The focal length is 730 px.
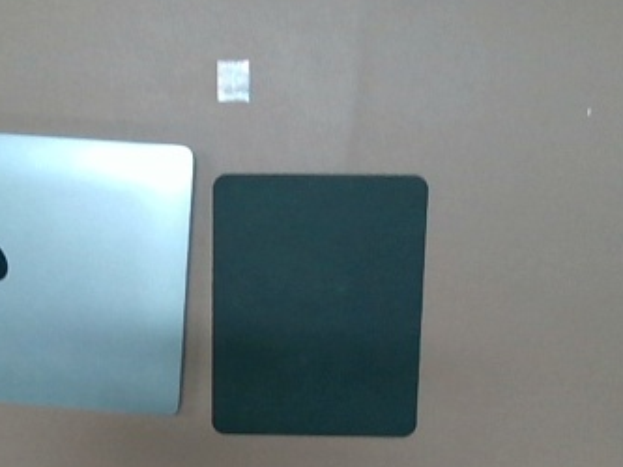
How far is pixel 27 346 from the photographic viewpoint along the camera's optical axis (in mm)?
546

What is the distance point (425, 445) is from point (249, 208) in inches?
9.32

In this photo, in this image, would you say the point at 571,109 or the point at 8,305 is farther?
the point at 571,109

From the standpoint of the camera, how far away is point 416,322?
0.58 metres

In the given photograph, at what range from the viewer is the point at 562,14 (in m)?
0.57

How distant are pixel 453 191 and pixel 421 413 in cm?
17.6

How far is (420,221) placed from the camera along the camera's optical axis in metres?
0.57

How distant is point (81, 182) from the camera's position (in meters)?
0.54

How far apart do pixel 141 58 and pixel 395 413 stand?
13.36 inches

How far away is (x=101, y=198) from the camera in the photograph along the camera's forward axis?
542mm

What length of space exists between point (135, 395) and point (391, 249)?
0.758 ft

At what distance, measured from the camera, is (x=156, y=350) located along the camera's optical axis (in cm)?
55.3

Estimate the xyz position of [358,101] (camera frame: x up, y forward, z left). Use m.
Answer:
(0.098, 0.563, -0.033)

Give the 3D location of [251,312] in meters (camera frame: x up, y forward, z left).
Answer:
(-0.063, 0.566, 0.047)

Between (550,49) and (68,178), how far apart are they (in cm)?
37.2

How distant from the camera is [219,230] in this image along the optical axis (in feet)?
1.84

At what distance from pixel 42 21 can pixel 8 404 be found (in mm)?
301

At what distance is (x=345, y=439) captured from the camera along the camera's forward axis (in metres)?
0.58

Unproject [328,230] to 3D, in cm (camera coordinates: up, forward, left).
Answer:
(0.1, 56.7, -1.2)

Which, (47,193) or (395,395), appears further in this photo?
(395,395)
